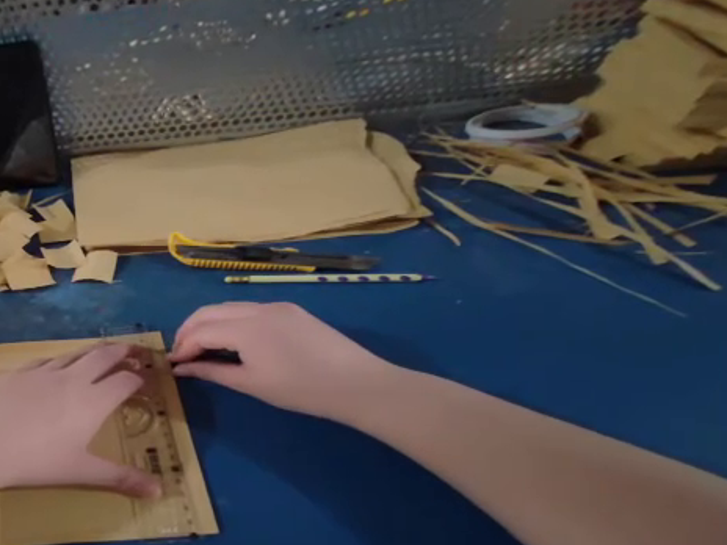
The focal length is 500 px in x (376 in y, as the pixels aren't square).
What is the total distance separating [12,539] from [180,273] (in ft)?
0.979

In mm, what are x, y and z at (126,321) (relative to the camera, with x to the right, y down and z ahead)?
(-159, 42, 369)

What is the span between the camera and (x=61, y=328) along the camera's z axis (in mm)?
346

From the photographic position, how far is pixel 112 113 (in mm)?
626

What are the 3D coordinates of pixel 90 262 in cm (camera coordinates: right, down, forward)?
(-20.8, -2.3, 40.6)

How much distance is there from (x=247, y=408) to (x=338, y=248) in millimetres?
219

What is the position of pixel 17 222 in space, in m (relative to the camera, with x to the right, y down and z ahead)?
(-0.288, -0.079, 0.411)

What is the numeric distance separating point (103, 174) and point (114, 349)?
305 millimetres

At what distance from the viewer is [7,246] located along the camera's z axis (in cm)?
38.5

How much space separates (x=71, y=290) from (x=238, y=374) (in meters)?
0.181

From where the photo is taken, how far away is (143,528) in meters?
0.244

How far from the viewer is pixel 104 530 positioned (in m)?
0.235

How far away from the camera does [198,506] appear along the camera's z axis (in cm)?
26.8

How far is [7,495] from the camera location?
0.230 meters

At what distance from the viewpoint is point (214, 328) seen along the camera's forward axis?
31.8cm

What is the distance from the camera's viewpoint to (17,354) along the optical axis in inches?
11.64
